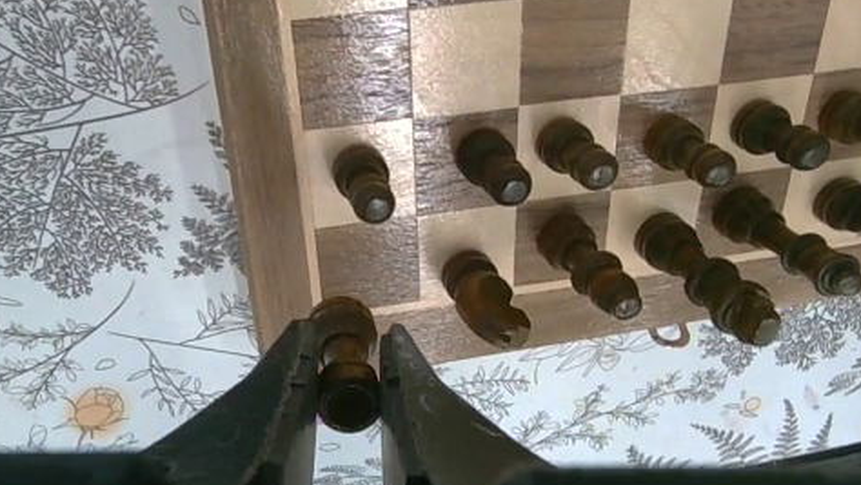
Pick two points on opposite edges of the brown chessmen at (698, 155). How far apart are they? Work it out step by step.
Physical span ~ 2.8 cm
Endpoints: (648, 130), (734, 174)
Apparent span = sqrt((734 - 648)**2 + (174 - 130)**2) = 97 px
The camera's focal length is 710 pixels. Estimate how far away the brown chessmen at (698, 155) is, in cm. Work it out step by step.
Distance from the camera = focal length * physical span / apparent span = 710 * 2.8 / 97 = 20.5 cm
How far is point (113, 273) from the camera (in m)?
0.232
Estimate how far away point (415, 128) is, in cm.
19.8
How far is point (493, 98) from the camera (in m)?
0.198
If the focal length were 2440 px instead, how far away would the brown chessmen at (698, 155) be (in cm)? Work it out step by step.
Distance from the camera = focal length * physical span / apparent span = 2440 * 2.8 / 97 = 70.4 cm
